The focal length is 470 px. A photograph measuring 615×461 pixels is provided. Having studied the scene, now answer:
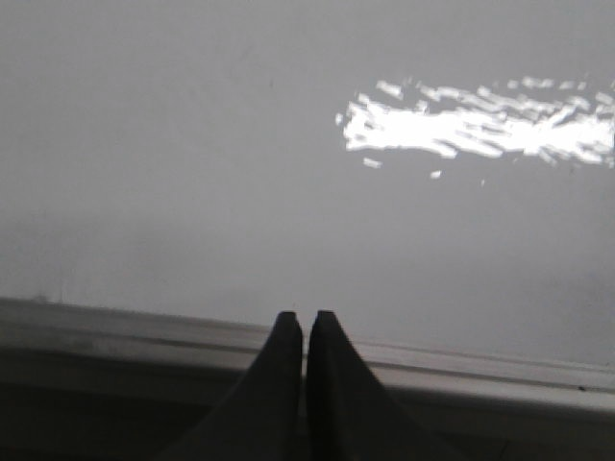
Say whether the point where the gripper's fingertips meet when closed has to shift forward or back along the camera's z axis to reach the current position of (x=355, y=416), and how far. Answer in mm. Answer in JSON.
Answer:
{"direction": "back", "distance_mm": 44}

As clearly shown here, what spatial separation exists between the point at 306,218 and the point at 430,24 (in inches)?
4.55

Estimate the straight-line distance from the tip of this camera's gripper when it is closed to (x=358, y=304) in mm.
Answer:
88

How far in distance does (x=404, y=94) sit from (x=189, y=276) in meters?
0.129

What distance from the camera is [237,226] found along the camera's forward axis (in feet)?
0.690

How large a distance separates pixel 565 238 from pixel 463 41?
10.4 centimetres

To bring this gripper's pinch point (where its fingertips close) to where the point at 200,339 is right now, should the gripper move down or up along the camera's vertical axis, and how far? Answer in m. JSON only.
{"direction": "down", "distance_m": 0.020}

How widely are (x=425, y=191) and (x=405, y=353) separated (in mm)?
71

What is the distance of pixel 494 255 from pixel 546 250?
0.89 inches

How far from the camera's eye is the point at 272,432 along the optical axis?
67 millimetres

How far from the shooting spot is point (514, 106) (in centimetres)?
22.4

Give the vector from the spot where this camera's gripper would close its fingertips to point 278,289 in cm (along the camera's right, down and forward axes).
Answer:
(-1.2, 0.1, 8.7)

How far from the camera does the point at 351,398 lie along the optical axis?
77 millimetres

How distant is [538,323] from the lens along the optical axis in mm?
199

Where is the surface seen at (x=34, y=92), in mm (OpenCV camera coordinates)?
(-129, -56, 225)

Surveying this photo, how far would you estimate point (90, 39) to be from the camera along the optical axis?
23.2 centimetres

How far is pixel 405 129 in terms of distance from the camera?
0.726ft

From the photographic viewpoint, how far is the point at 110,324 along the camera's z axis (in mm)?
197

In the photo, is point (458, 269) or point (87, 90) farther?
point (87, 90)

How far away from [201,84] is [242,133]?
0.106ft

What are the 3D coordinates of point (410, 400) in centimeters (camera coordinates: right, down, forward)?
(4.0, 7.5, 18.8)

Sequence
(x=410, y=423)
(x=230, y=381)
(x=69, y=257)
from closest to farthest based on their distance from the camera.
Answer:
(x=410, y=423)
(x=230, y=381)
(x=69, y=257)

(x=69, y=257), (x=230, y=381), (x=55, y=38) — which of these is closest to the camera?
(x=230, y=381)

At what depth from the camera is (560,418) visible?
18.6 cm

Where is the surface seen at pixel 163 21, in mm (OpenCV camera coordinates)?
(-71, -94, 235)

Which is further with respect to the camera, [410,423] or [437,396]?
[437,396]

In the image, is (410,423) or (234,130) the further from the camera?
(234,130)
